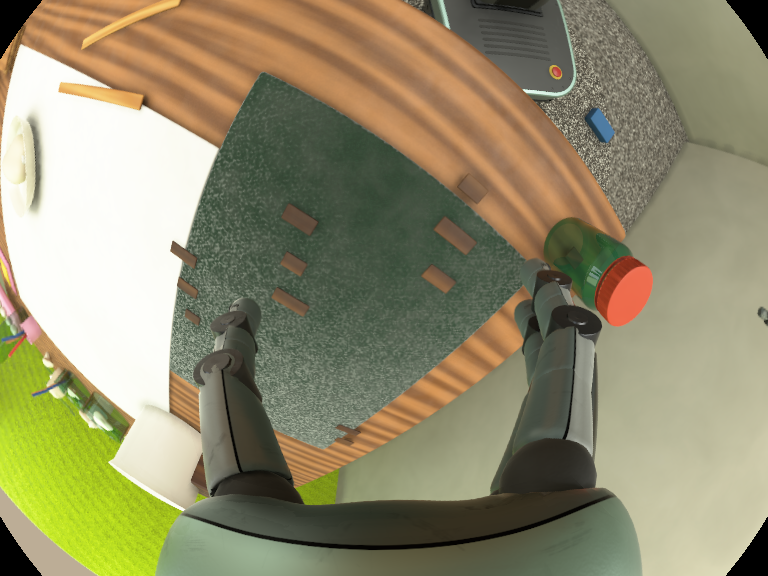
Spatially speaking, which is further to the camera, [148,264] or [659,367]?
[659,367]

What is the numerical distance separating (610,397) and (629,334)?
273mm

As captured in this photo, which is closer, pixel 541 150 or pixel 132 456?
pixel 541 150

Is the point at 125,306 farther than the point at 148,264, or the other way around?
the point at 125,306

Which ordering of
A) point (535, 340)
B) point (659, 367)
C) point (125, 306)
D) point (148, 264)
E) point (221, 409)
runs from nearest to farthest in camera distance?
point (221, 409) → point (535, 340) → point (148, 264) → point (125, 306) → point (659, 367)

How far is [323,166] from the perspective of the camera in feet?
0.825

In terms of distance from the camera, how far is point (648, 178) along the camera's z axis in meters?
0.810

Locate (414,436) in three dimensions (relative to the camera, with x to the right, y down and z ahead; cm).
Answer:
(20.6, 100.2, 162.1)

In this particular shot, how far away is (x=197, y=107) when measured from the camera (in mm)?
213

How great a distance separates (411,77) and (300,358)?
0.393m

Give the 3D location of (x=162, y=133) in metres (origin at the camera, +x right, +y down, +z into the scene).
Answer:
(-0.278, -0.194, 0.216)

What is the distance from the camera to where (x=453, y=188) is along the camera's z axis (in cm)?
26.8

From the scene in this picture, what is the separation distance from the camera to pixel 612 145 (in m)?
0.772

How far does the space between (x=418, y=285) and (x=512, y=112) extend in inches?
8.99

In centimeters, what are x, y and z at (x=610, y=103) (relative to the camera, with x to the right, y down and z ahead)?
(99.0, -80.6, 67.4)

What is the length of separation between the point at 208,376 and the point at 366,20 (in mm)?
318

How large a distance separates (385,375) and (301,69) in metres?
0.418

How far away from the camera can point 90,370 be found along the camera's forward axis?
51.8cm

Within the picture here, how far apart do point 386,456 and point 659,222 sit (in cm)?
224.4

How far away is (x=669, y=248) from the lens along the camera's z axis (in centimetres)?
70.1

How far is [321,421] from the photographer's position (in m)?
0.476

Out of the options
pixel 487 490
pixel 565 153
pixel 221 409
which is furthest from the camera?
pixel 487 490

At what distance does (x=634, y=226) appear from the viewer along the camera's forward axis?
0.927 m
